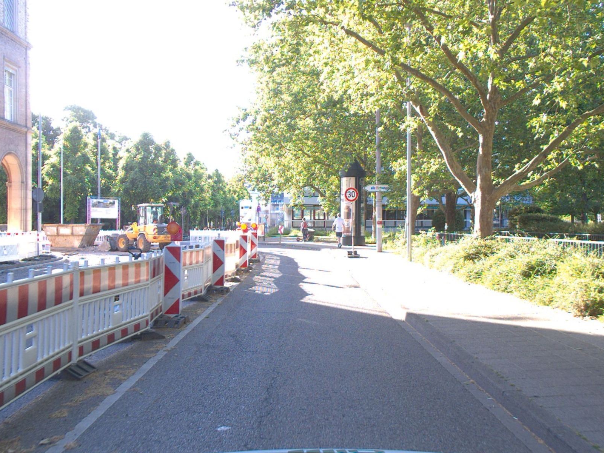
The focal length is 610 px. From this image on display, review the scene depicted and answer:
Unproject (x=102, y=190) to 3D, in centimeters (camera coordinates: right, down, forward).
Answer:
(-2050, -352, 6273)

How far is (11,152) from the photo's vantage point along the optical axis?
29.2 meters

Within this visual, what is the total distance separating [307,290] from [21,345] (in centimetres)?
1014

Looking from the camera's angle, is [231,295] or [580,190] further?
[580,190]

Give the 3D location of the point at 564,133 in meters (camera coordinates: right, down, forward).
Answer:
(7.28, -2.47, 16.84)

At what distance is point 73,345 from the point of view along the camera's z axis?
6066mm

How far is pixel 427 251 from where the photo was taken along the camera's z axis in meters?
22.0

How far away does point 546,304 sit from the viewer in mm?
10443

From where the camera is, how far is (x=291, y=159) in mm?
43814

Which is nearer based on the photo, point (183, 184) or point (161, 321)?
point (161, 321)

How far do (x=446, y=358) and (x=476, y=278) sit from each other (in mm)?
7923

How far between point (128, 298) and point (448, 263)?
12074 mm

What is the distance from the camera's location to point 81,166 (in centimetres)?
5679

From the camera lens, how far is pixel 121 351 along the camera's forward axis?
740cm

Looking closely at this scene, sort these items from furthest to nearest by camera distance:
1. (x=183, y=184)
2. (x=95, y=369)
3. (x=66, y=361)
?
1. (x=183, y=184)
2. (x=95, y=369)
3. (x=66, y=361)

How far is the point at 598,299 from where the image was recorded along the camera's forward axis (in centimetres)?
918

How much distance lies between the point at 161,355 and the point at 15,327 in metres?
2.59

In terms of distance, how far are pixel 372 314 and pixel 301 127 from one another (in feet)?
98.0

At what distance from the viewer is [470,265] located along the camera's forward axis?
624 inches

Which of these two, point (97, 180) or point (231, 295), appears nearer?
point (231, 295)

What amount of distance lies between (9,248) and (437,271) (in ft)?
53.8

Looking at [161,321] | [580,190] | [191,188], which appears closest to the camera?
[161,321]

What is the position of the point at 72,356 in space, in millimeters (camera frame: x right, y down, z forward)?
(-2268, 1222, 6041)
